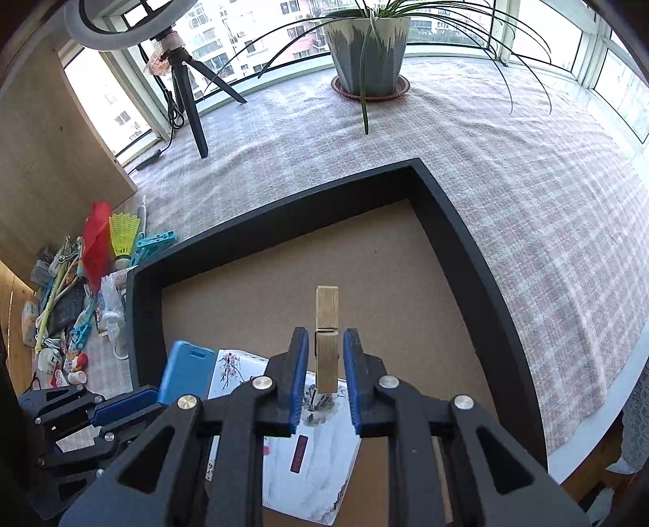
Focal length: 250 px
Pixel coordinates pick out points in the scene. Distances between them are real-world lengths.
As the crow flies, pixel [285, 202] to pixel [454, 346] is 19.2 cm.
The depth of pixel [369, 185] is 21.4 cm.
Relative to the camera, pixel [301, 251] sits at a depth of 24.0 cm.
